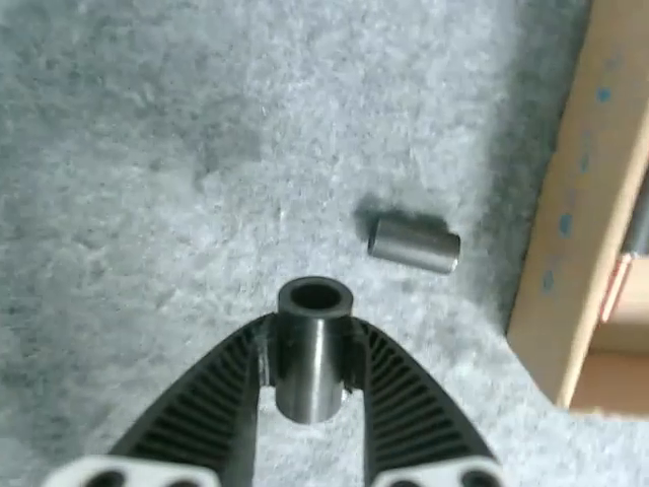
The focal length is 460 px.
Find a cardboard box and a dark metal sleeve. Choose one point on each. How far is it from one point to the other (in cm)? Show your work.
Cardboard box: at (575, 198), depth ≈ 16.1 cm
Dark metal sleeve: at (398, 240), depth ≈ 17.7 cm
Offset across the image ≈ 6.2 cm
Depth offset = 17.7 − 16.1 = 1.6 cm
Distance = √(offset across the image² + depth offset²) = √(6.2² + 1.6²) = 6.4 cm
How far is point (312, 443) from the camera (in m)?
0.218
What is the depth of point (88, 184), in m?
0.187
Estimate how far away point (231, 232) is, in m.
0.192
